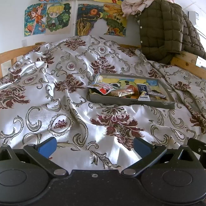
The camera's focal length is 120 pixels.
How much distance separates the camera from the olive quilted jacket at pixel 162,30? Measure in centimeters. 71.5 centimeters
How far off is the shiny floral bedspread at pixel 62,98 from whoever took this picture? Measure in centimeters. 38.2 centimeters
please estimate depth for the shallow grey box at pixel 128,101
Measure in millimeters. 430 millimeters
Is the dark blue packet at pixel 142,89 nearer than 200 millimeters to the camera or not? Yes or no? no
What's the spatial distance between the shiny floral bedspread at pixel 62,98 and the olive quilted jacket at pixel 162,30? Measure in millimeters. 887 millimeters
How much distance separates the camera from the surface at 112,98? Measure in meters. 0.433 meters
